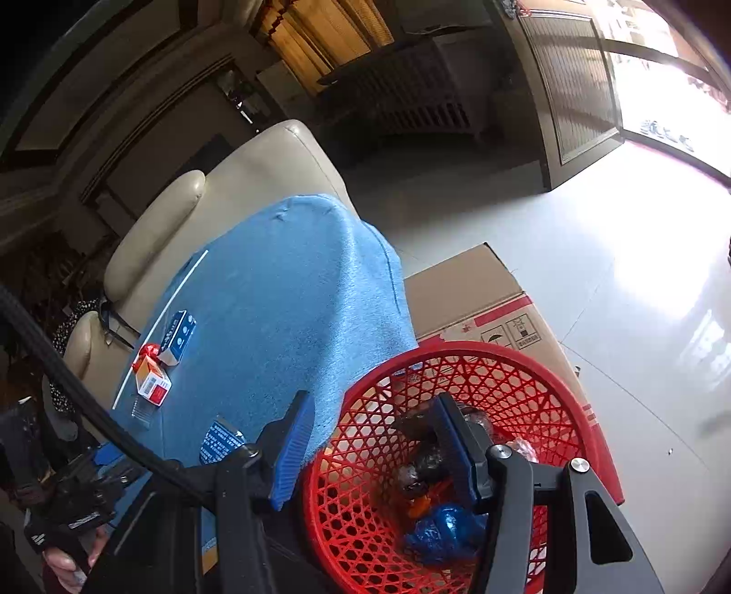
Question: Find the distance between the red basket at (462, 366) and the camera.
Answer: 24.4 centimeters.

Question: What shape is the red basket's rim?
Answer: Round

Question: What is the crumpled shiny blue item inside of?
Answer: Basket

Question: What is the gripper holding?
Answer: Nothing

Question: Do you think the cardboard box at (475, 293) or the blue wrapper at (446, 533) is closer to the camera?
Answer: The blue wrapper.

